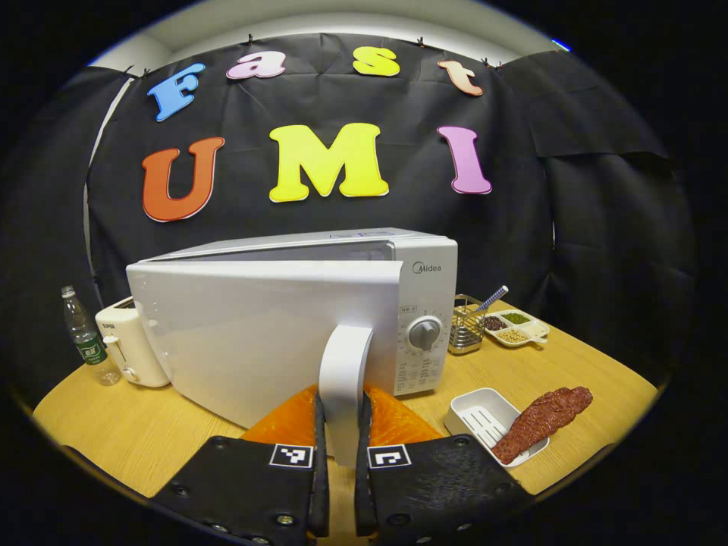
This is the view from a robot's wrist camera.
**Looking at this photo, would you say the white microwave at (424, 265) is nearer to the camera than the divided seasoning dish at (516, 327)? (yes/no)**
Yes

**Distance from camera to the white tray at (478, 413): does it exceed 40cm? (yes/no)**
No

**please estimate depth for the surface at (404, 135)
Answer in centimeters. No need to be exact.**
About 64cm

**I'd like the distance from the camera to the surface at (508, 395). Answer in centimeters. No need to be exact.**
About 26cm

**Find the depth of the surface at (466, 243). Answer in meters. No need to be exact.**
About 0.70m

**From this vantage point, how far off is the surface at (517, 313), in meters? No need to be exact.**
About 0.48m

